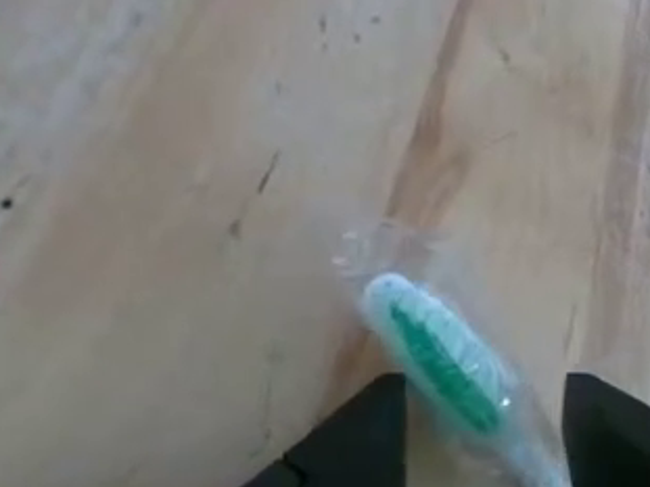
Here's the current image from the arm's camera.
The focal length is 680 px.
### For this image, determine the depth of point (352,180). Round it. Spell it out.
twelve centimetres

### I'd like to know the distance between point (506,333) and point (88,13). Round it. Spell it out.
nine centimetres

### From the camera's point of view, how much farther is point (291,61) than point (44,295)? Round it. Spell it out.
three centimetres

